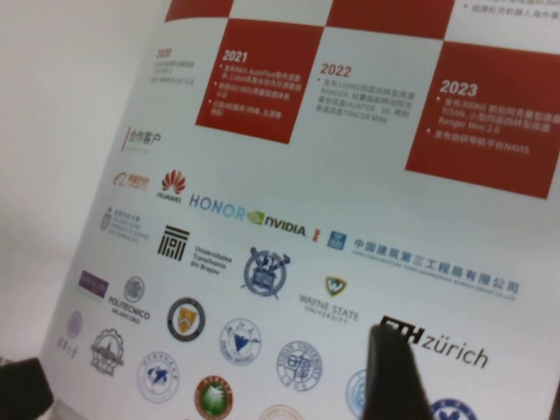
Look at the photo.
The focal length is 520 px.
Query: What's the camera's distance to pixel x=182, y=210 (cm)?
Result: I'd estimate 22.1 centimetres.
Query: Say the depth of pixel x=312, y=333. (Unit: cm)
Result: Its depth is about 18.9 centimetres.
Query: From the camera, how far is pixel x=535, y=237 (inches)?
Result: It's 6.6 inches away.
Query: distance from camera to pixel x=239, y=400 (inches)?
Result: Somewhere near 7.7 inches.
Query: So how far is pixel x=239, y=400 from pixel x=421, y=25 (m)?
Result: About 0.153 metres.
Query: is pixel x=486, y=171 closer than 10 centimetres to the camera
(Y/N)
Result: N
